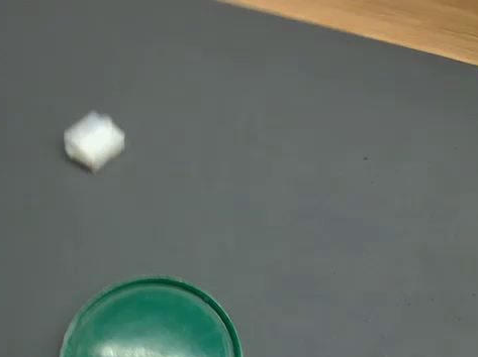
Query: Assuming the camera doesn't move, which way should the small white blocky plastic terminal be pushed sideways so it sits in the horizontal centre of the image?
[1] right
[2] left
Result: [1]
Query: Considering only width, is the small white blocky plastic terminal narrow enough to pass between fingers opened to 8 centimetres?
[1] Yes
[2] No
Result: [1]
